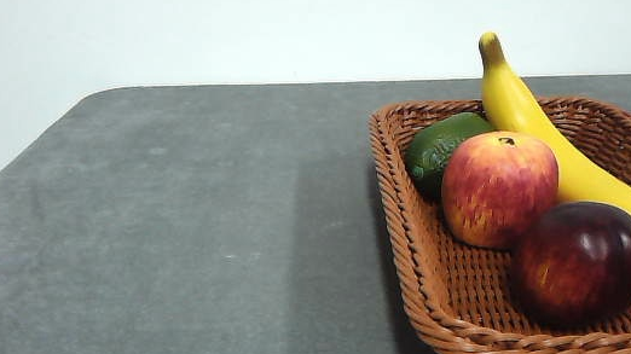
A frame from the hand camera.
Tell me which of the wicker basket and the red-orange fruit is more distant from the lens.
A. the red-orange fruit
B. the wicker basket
A.
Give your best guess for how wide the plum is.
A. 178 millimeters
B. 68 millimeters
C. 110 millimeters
B.
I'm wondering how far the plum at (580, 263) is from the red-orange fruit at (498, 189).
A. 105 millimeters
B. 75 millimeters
B.
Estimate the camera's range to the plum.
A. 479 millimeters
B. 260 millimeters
B.
